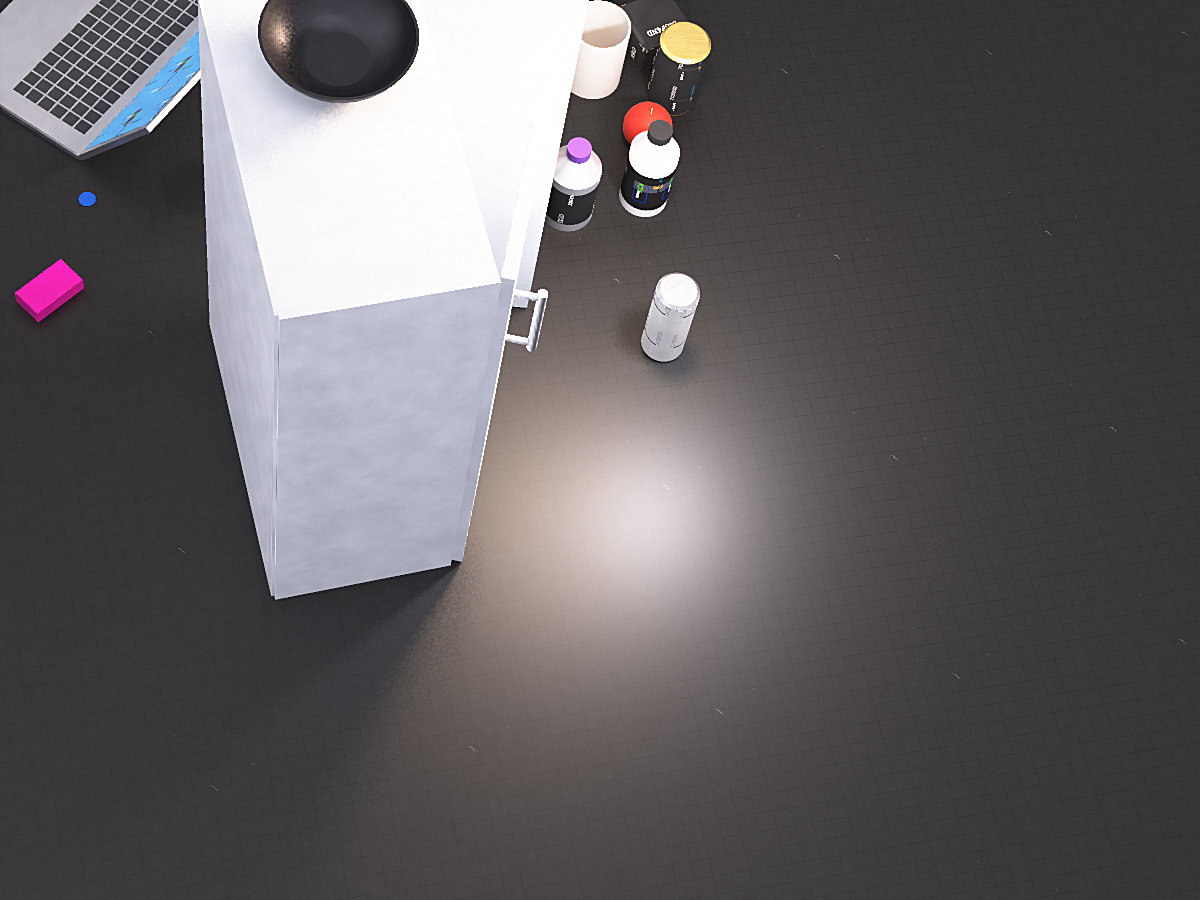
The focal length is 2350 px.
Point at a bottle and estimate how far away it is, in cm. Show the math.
Pixel: (649, 170)
Opposite edges: (627, 162), (673, 173)
Apparent span = √((673 − 627)² + (173 − 162)²) = 47 px
Real span ≈ 5.8 cm
Distance from the camera = focal length × real span ÷ apparent span = 2350 × 5.8 ÷ 47 = 290.0 cm
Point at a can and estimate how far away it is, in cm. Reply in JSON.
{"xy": [670, 316], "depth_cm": 280.8}
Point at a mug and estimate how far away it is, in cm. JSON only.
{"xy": [601, 50], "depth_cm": 298.0}
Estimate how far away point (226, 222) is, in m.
2.412
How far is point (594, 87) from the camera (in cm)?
305.2
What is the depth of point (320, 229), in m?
2.178
